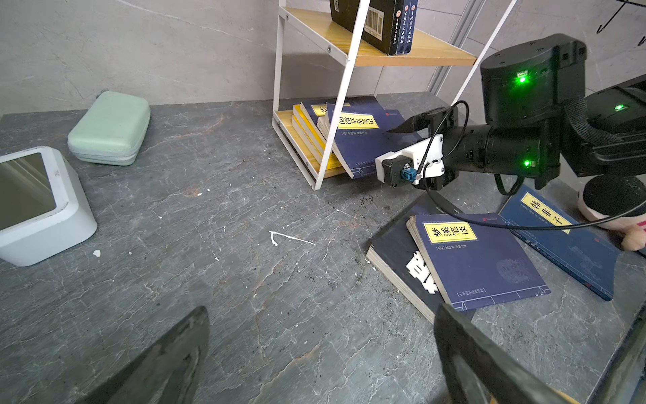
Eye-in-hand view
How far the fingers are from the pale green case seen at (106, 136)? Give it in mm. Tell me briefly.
417 millimeters away.
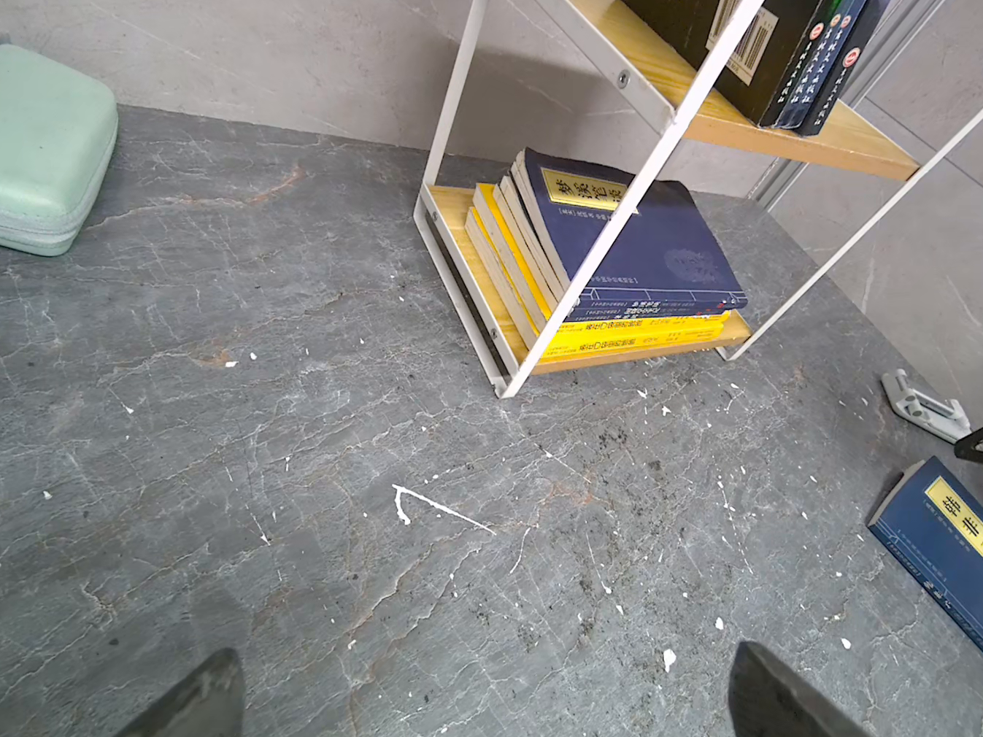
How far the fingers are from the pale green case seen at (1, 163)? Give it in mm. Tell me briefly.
378 millimeters away.
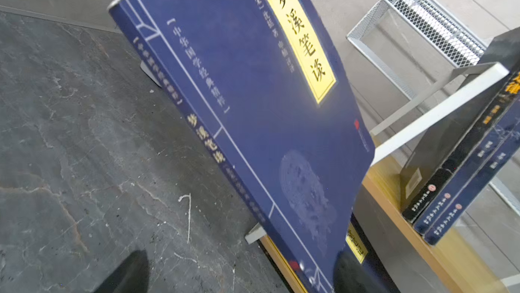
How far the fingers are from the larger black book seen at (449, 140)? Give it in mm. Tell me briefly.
278 millimeters away.
